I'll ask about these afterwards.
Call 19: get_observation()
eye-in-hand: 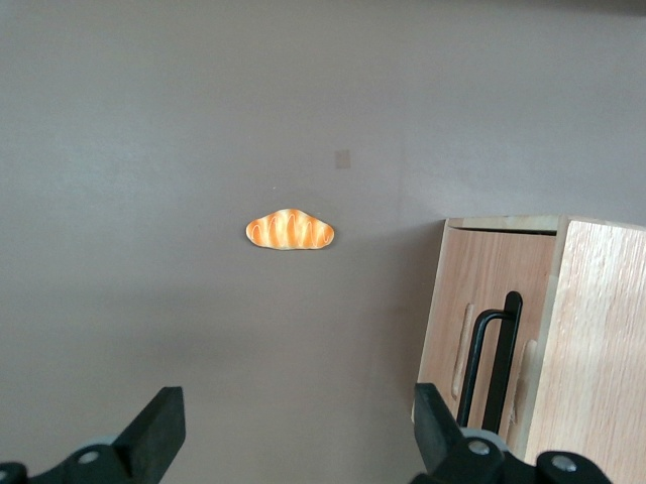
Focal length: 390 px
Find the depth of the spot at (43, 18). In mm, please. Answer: around 611 millimeters
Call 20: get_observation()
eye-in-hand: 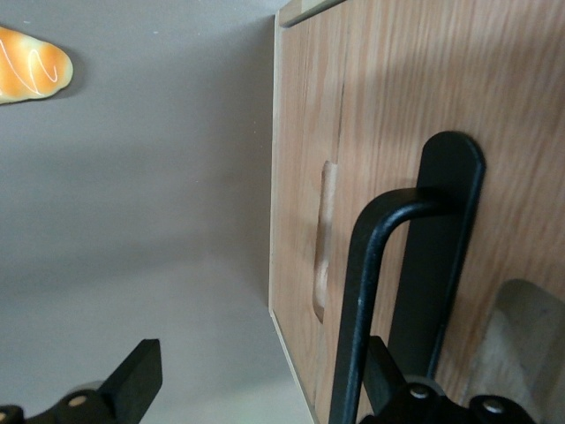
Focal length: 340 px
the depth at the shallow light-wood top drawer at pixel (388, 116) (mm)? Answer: around 154 millimeters
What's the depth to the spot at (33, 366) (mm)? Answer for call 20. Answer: around 381 millimeters
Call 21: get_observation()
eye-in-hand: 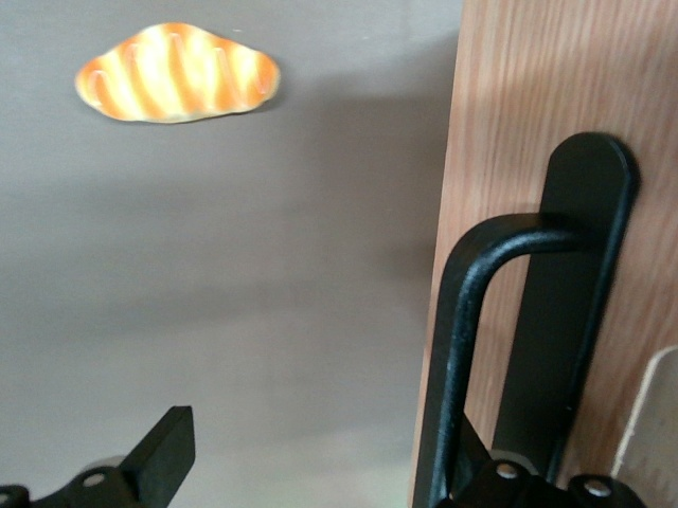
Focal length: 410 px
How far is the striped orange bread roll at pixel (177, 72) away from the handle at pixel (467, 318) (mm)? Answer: around 261 millimeters
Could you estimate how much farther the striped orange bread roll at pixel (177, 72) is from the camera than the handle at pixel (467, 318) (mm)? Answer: around 165 millimeters
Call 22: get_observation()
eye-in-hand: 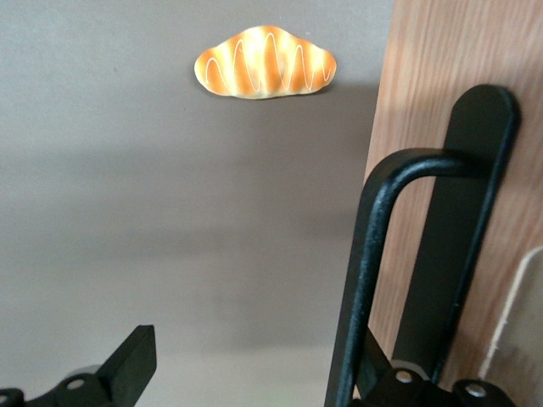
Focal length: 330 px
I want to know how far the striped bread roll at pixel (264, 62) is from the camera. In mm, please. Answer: around 296 millimeters
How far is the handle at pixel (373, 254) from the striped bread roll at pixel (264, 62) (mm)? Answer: around 244 millimeters
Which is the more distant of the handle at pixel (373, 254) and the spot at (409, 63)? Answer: the spot at (409, 63)
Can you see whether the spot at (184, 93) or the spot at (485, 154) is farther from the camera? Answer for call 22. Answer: the spot at (184, 93)
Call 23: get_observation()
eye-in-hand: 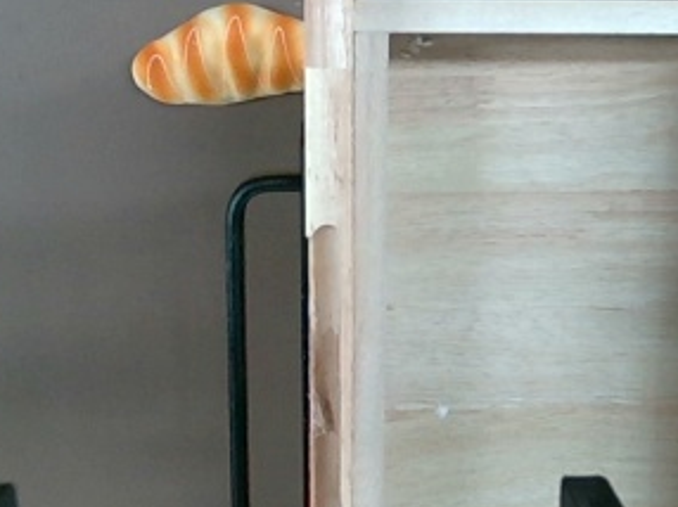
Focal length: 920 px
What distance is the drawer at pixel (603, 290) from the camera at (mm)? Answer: around 433 millimeters
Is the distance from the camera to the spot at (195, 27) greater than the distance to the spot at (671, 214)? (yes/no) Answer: yes
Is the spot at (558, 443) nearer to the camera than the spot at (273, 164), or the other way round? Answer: the spot at (558, 443)
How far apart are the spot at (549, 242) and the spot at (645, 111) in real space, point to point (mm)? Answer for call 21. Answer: around 38 millimeters
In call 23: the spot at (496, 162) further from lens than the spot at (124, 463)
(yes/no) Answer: no
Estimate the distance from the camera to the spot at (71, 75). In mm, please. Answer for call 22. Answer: around 320 millimeters
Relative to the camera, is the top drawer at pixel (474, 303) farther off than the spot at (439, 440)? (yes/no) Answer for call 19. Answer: yes
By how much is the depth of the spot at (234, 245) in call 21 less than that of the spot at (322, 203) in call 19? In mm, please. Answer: 272 millimeters
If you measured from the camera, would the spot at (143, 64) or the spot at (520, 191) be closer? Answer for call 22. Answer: the spot at (520, 191)
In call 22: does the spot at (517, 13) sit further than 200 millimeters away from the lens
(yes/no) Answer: no
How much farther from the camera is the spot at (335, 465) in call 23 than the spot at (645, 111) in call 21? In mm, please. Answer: 259 millimeters
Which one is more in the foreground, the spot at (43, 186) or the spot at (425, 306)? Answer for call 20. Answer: the spot at (425, 306)
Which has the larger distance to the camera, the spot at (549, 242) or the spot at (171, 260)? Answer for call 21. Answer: the spot at (171, 260)
